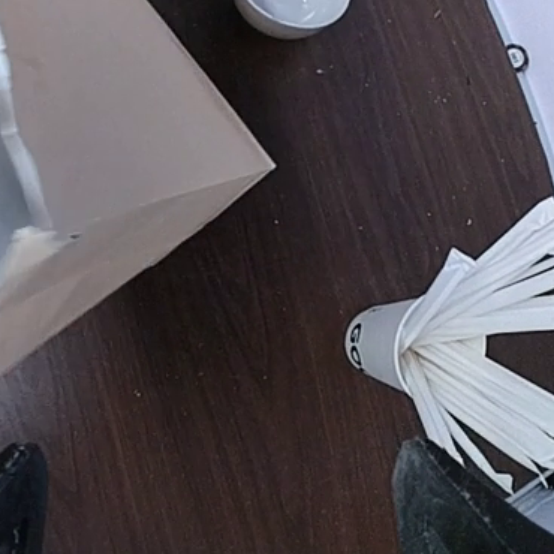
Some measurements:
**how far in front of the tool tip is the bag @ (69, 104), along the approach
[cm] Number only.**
11.3

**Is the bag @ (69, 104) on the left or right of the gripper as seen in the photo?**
left

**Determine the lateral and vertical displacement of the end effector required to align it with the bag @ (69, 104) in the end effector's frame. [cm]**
5.3 to the left and 5.0 up

